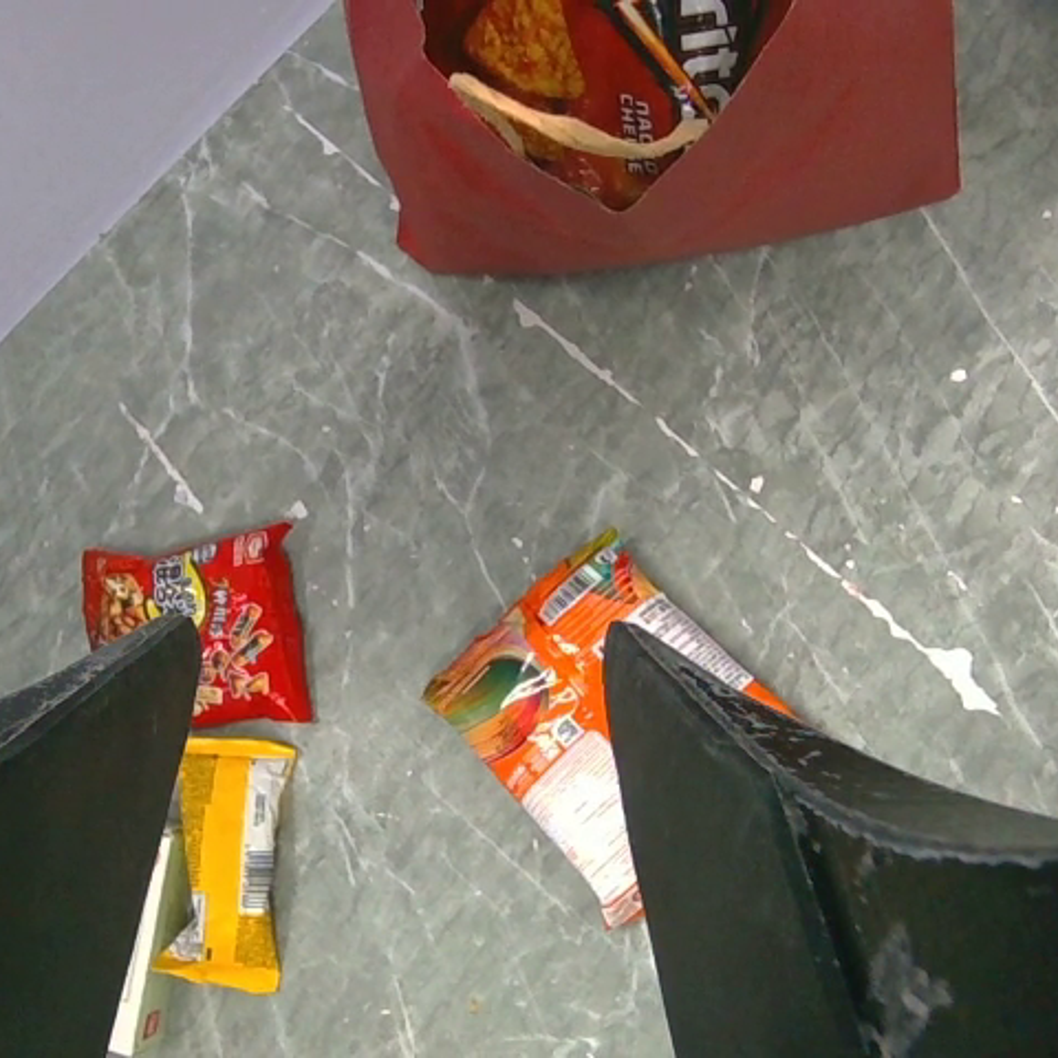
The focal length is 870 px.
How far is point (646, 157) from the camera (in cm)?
40.1
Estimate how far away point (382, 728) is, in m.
0.47
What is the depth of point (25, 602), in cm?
56.0
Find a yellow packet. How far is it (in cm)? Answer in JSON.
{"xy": [230, 776], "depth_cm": 47.0}
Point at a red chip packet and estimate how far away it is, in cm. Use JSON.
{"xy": [230, 585], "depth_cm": 48.6}
